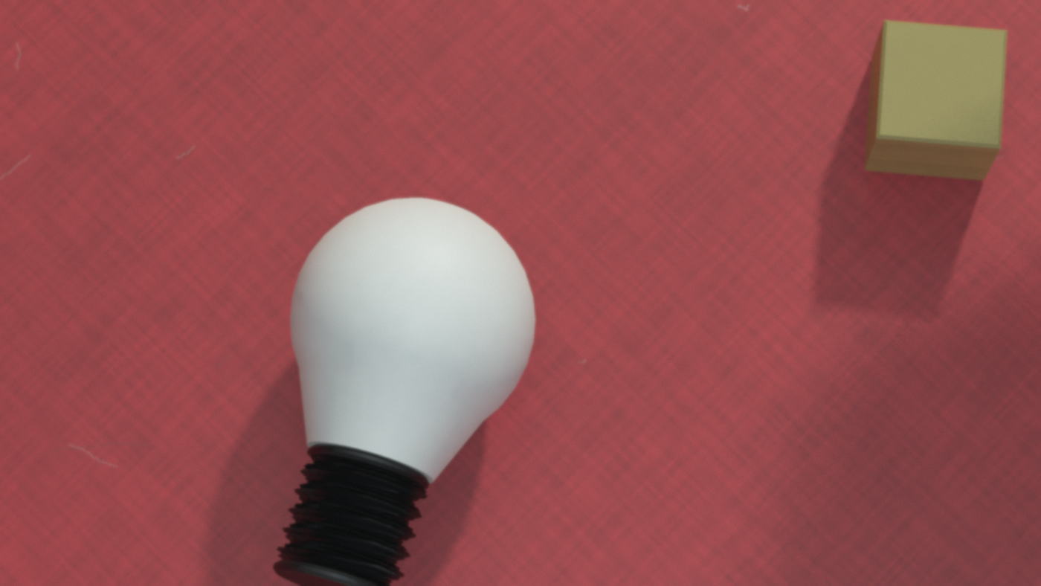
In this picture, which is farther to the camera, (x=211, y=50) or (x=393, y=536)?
(x=211, y=50)

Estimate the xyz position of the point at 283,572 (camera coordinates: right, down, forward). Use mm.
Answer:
(-46, 55, 632)

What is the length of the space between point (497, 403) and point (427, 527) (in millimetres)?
37

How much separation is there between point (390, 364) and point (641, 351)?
0.223ft

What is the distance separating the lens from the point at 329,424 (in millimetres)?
630

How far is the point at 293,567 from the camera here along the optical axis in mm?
625

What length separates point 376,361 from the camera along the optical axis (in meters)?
0.625

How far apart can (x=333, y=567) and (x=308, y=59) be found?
11.8 cm

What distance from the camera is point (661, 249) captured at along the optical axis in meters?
0.676

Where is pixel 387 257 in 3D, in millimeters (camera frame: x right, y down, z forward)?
(-26, -7, 626)

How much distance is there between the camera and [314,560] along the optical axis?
0.627m

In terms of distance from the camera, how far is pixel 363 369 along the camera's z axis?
62.6 cm

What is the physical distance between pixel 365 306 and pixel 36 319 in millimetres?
85

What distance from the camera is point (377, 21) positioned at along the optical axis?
68.7 cm

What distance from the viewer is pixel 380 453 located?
2.059 ft

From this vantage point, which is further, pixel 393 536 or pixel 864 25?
pixel 864 25
